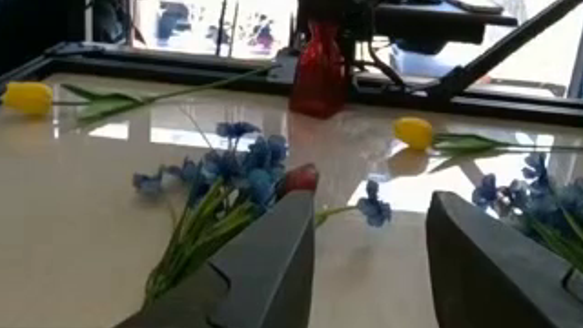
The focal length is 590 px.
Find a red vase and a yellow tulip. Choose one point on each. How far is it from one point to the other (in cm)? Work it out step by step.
Red vase: at (321, 81), depth ~ 69.6 cm
Yellow tulip: at (30, 95), depth ~ 60.1 cm
Offset across the image ~ 29.9 cm
Depth offset = 69.6 - 60.1 = 9.5 cm
Total distance = sqrt(offset across the image**2 + depth offset**2) = sqrt(29.9**2 + 9.5**2) = 31.4 cm
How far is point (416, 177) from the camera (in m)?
0.57
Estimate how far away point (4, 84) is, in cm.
65.1
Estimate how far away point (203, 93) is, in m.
0.73
